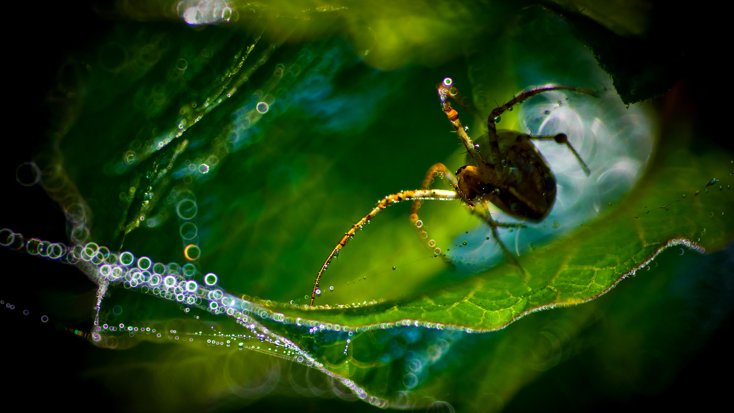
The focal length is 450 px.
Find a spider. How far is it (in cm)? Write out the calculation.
Position in the image: (483, 178)
Endpoints: (313, 284), (595, 95)
Apparent size = sqrt((595 - 313)^2 + (284 - 95)^2) = 339 px
Real size ≈ 1.5 cm
Depth = focal length * real size / apparent size = 450 * 1.5 / 339 = 2.0 cm
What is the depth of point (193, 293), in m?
0.015
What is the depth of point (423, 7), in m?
0.015
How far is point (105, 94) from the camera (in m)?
0.014
